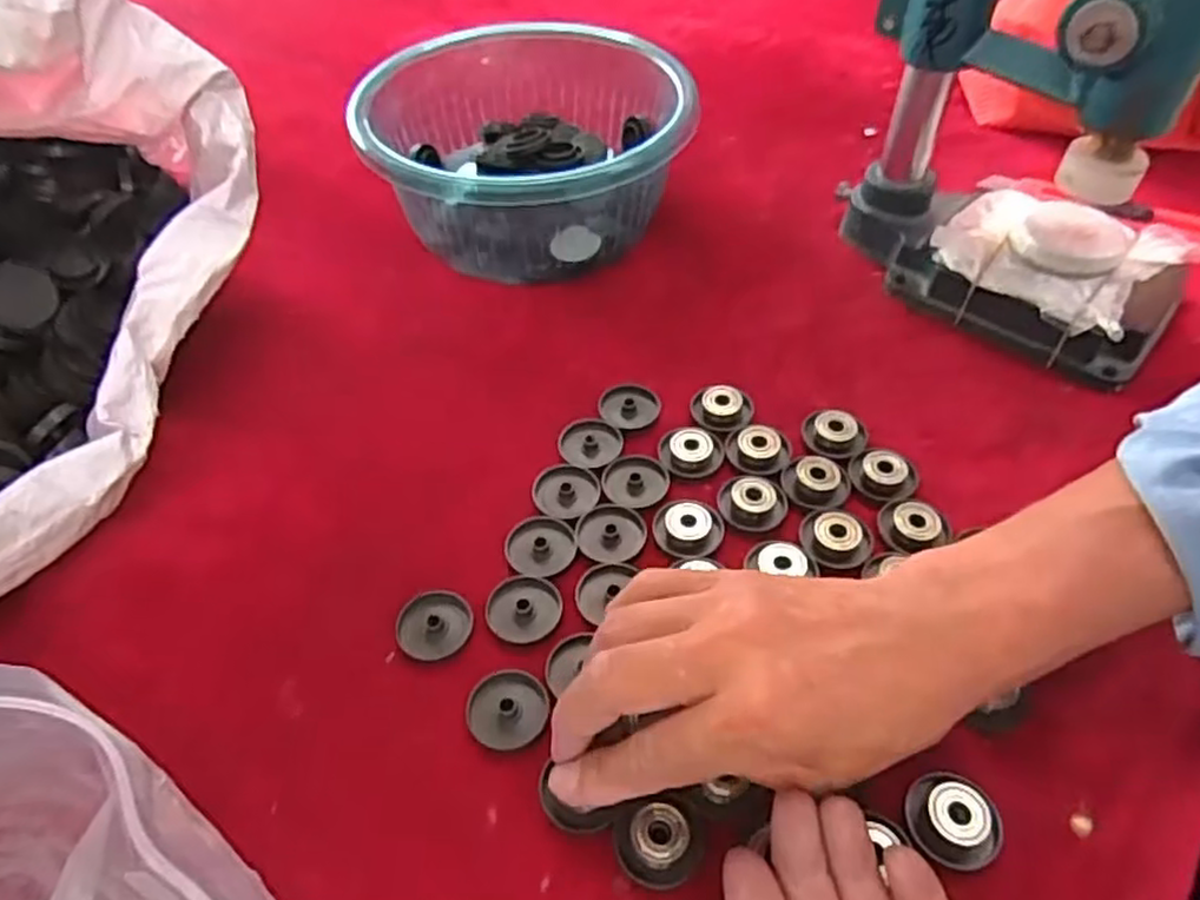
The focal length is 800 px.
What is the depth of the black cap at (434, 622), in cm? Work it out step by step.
Endpoints: (395, 626), (473, 626)
Physical size: about 3.5 cm
Apparent size = 473 - 395 = 78 px
Distance = focal length * physical size / apparent size = 800 * 3.5 / 78 = 35.9 cm
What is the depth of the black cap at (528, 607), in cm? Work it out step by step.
Endpoints: (484, 610), (563, 610)
Physical size: about 3.5 cm
Apparent size = 563 - 484 = 79 px
Distance = focal length * physical size / apparent size = 800 * 3.5 / 79 = 35.4 cm
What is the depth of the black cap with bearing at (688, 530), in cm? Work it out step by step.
Endpoints: (651, 528), (724, 528)
Physical size: about 3.5 cm
Apparent size = 724 - 651 = 73 px
Distance = focal length * physical size / apparent size = 800 * 3.5 / 73 = 38.4 cm
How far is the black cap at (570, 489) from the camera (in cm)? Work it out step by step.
Endpoints: (531, 493), (601, 493)
Physical size: about 3.5 cm
Apparent size = 601 - 531 = 70 px
Distance = focal length * physical size / apparent size = 800 * 3.5 / 70 = 40.0 cm
